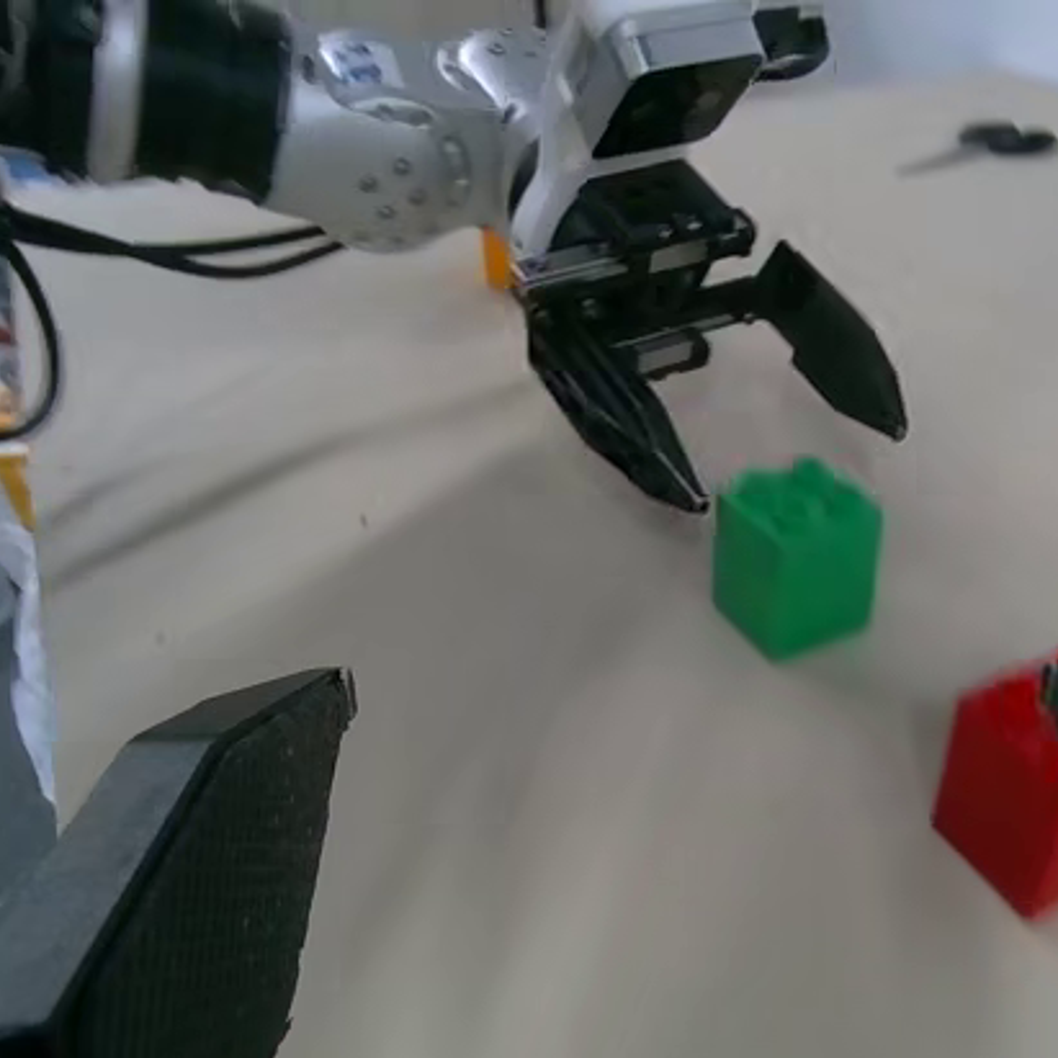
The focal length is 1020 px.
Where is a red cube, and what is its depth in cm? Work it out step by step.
Location: (1018, 786)
Opposite edges: (973, 688), (1034, 920)
Size in pixels = sqrt((1034 - 973)^2 + (920 - 688)^2) = 240 px
Actual size ≈ 4.6 cm
Depth = focal length * actual size / size in pixels = 1020 * 4.6 / 240 = 19.6 cm
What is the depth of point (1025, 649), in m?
0.257
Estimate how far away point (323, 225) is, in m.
0.320
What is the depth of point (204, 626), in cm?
27.4
